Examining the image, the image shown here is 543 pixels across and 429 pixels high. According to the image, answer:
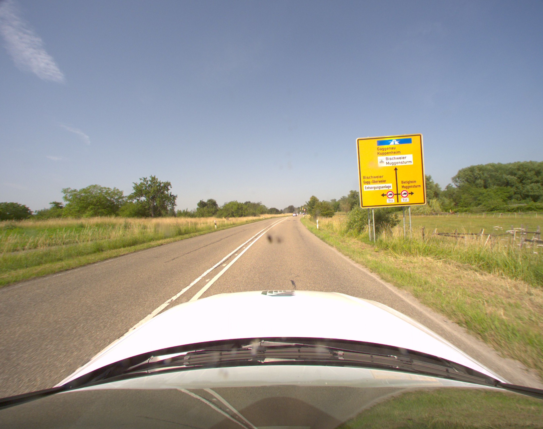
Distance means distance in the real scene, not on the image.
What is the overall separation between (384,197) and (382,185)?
1.99 ft

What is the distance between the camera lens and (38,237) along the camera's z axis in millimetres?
14581

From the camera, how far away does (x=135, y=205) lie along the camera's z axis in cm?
3933

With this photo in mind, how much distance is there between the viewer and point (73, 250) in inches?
346

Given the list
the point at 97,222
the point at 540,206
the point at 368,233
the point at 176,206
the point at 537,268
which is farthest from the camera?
the point at 540,206

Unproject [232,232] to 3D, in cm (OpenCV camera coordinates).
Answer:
(-381, 166, 1787)

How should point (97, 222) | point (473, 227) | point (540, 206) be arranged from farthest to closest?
1. point (540, 206)
2. point (473, 227)
3. point (97, 222)

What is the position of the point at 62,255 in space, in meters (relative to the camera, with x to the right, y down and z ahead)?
(-8.14, 1.61, 7.78)

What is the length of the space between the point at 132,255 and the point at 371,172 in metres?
11.1

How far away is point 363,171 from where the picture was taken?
9918 millimetres

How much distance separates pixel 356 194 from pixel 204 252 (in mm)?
7529

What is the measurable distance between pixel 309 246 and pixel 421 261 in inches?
186

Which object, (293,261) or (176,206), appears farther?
(176,206)

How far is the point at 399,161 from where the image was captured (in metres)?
9.83

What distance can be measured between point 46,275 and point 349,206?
36.5 feet

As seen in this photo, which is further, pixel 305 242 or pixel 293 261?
pixel 305 242

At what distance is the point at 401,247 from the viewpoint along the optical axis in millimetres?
7845

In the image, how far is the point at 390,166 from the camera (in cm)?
984

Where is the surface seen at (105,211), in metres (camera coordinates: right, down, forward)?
(-33.57, -0.37, 40.14)

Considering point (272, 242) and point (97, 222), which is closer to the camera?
point (272, 242)

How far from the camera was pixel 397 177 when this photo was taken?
9.83 m

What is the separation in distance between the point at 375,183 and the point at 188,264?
8.91m

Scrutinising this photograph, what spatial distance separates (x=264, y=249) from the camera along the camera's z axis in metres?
9.07
